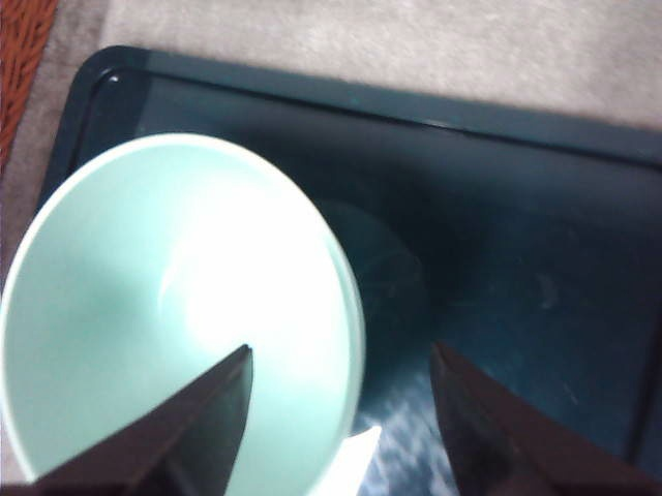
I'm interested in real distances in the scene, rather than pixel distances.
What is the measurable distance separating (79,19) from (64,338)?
161 mm

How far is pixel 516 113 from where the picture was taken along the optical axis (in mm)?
156

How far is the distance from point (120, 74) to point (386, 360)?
0.565 feet

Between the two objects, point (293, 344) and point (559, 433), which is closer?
point (559, 433)

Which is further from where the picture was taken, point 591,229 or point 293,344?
point 293,344

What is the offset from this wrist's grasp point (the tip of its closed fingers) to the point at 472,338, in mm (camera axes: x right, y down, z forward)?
(44, 2, 35)

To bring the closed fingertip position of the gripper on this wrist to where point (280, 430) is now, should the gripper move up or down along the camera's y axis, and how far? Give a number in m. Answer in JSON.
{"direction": "down", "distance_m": 0.033}

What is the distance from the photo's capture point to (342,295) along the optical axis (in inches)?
4.58

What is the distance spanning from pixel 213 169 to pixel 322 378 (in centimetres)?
8.0

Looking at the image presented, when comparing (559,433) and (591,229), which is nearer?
(559,433)

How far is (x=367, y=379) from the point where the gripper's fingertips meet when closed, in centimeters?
5.0

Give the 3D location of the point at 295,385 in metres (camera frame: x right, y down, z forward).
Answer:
(-0.016, 0.050, 0.169)

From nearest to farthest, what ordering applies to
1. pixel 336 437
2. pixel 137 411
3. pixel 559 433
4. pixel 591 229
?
pixel 559 433, pixel 336 437, pixel 591 229, pixel 137 411

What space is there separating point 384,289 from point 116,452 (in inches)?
4.30

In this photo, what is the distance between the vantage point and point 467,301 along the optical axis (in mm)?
160

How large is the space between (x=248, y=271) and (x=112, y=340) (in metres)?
0.057

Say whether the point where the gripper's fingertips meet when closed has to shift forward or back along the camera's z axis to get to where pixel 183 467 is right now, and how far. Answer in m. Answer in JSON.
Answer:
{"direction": "back", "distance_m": 0.042}

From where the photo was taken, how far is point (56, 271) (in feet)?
0.531

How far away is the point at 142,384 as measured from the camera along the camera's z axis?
0.592 ft

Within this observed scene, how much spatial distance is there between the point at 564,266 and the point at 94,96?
21.0 centimetres

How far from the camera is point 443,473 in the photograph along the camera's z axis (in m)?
0.157

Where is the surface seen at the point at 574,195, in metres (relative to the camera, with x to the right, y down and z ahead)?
(0.076, -0.017, 0.152)

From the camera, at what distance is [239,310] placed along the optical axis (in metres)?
0.186

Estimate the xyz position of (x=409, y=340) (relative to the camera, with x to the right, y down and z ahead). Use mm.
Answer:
(25, 33, 165)

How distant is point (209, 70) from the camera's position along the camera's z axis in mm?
196

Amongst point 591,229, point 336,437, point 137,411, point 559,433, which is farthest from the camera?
point 137,411

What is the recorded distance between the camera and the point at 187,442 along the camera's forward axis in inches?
3.26
